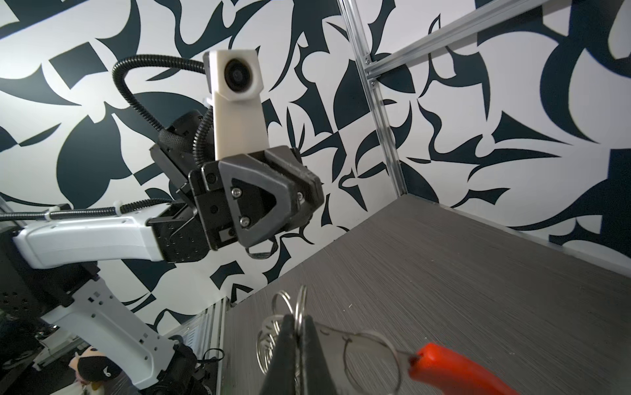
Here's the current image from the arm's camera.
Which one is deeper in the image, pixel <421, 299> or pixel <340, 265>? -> pixel <340, 265>
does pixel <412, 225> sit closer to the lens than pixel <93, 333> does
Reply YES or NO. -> NO
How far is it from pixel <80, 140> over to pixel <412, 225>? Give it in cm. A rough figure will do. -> 90cm
